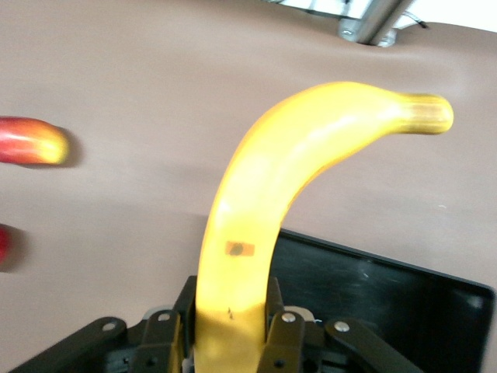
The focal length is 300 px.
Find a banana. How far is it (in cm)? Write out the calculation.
Pixel: (324, 123)
Edges: (195, 322), (380, 89)
Apparent size = sqrt((380 - 195)^2 + (322 - 89)^2) = 298 px
Physical size ≈ 13.1 cm
Depth = focal length * physical size / apparent size = 300 * 13.1 / 298 = 13.2 cm
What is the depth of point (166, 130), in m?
0.446
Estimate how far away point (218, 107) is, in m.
0.449
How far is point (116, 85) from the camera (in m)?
0.449
